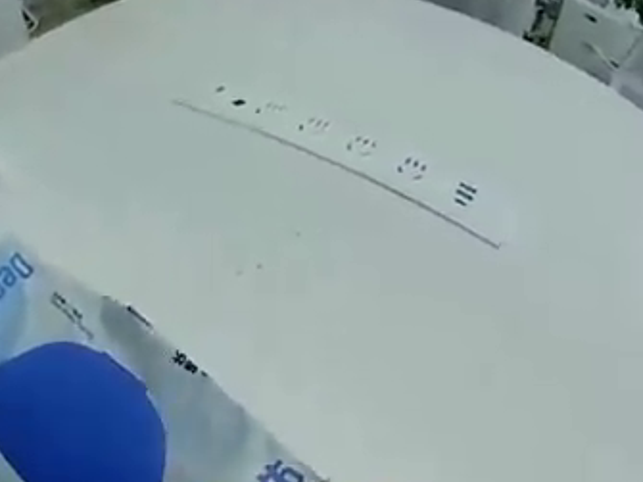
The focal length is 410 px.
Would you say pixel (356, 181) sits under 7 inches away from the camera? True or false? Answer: False.
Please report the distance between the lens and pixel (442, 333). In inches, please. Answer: 8.1
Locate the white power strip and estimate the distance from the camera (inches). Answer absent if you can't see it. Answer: (350, 154), 11.7 inches
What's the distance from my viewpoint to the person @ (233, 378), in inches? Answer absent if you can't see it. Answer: absent
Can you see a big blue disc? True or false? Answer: True.
